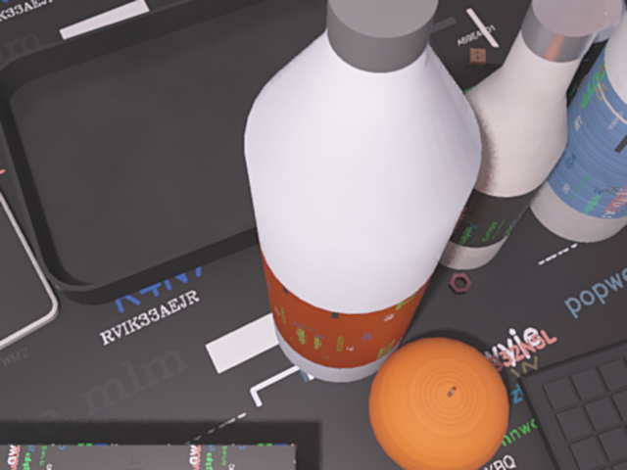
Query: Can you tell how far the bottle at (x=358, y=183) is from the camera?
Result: 0.233 m.
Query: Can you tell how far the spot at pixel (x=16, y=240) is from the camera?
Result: 0.493 m.
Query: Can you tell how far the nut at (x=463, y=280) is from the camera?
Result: 0.490 m.
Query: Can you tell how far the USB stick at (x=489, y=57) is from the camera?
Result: 0.554 m.
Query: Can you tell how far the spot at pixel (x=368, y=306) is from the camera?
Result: 0.315 m.
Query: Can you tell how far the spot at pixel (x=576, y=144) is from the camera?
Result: 0.428 m.
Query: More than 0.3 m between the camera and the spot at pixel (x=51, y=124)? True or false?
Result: True.
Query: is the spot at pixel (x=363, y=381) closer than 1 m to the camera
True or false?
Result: True.
